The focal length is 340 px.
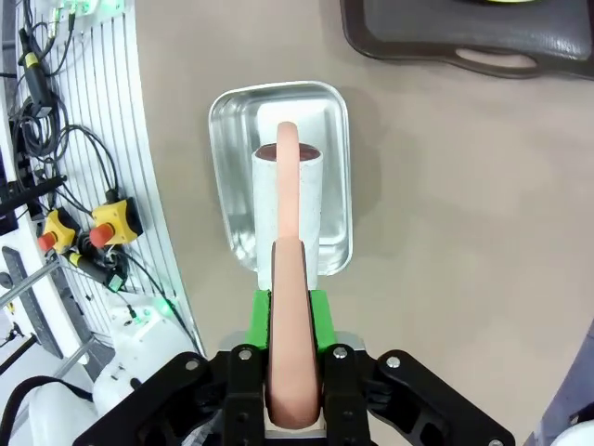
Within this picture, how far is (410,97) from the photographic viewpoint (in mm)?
294

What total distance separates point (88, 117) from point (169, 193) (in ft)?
1.14

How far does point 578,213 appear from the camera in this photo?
287 mm

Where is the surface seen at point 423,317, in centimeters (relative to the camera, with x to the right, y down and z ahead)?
(15.5, 10.9, 38.8)

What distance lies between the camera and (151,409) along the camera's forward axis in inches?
3.03

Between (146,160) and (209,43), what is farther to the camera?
(146,160)

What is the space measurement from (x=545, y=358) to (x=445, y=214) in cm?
29.2

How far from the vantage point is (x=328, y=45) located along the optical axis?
0.29 metres

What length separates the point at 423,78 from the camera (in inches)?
11.16

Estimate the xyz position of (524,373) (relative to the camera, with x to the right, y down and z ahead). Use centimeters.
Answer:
(33.7, 21.3, 38.7)

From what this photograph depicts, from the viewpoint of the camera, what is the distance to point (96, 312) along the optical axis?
0.80 meters

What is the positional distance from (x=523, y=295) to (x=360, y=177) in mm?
252

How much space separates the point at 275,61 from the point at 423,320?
1.128 ft

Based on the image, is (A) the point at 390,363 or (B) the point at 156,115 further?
(B) the point at 156,115

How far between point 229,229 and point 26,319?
1130 mm

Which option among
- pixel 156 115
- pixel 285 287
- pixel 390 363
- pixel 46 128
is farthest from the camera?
pixel 46 128

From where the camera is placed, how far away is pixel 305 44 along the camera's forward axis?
0.30 m

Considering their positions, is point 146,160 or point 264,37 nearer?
point 264,37

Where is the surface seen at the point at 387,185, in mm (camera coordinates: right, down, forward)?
(91, -45, 336)

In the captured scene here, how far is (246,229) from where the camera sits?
1.190ft

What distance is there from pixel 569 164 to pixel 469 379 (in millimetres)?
323

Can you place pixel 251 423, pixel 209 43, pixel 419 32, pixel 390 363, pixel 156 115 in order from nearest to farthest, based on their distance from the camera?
1. pixel 251 423
2. pixel 390 363
3. pixel 419 32
4. pixel 209 43
5. pixel 156 115

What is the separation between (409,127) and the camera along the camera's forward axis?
0.31 m
